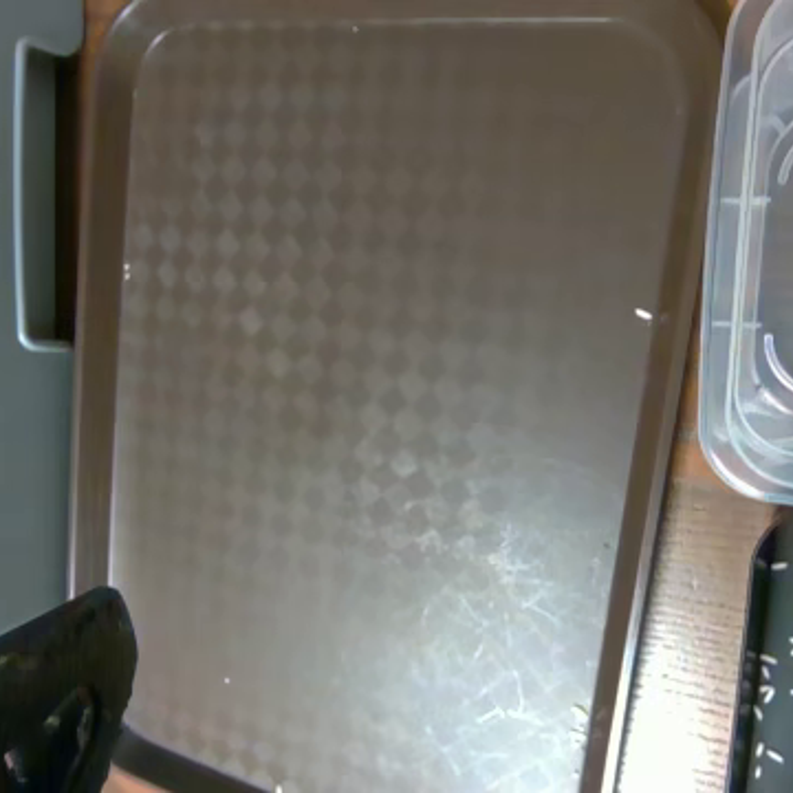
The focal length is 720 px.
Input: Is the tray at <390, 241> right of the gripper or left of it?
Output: My answer: left.
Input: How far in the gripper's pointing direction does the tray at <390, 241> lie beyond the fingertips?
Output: 24.4 cm more.
